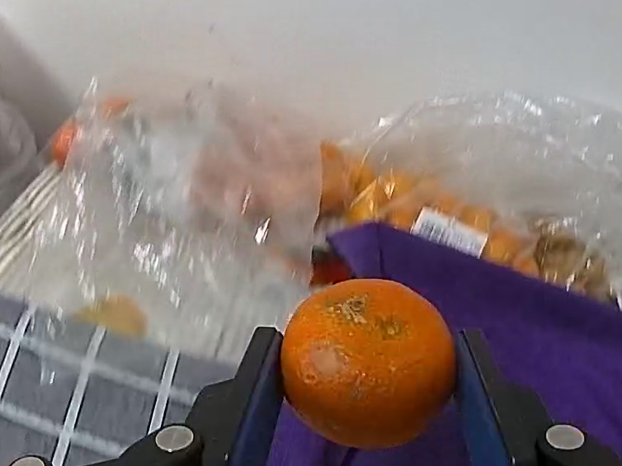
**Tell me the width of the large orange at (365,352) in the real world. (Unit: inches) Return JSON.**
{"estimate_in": 1.5}

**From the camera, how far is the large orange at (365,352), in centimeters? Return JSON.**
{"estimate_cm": 10.1}

